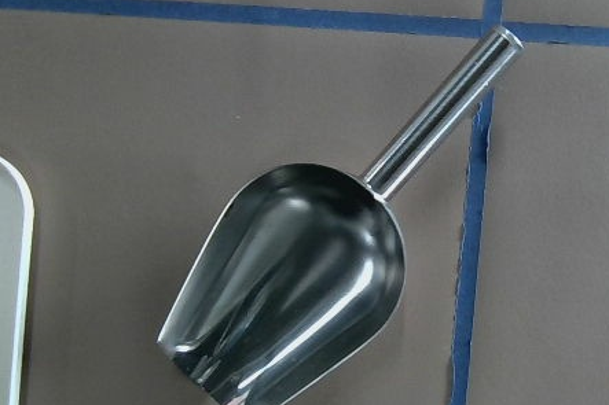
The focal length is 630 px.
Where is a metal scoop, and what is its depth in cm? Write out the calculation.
Pixel: (294, 279)
Endpoints: (192, 377), (521, 48)
Size in the image = √((521 - 192)² + (377 - 48)²) = 465 px
Real size ≈ 24.1 cm
Depth = focal length · real size / size in the image = 630 · 24.1 / 465 = 32.7 cm
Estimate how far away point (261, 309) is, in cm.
33.4
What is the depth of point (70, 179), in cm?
36.7
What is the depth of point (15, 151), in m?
0.368
